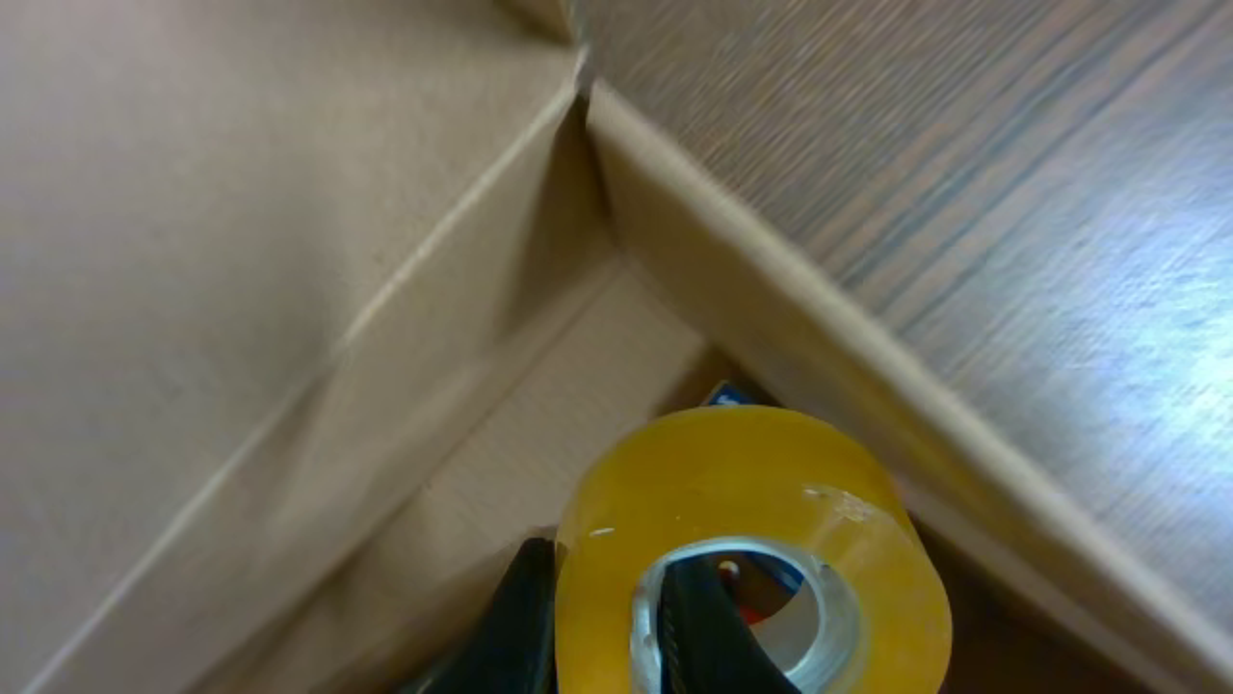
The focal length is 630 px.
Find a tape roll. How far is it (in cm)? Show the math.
Location: (734, 479)
Endpoints: (559, 549), (921, 549)
Span in the image = 921 - 559 = 362 px
Physical span ≈ 4.8 cm
Depth = focal length · physical span / span in the image = 630 · 4.8 / 362 = 8.4 cm
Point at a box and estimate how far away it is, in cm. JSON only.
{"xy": [584, 324], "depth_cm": 17.4}
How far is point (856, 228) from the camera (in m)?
0.169
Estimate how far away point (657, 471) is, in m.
0.080
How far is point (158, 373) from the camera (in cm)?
8.3
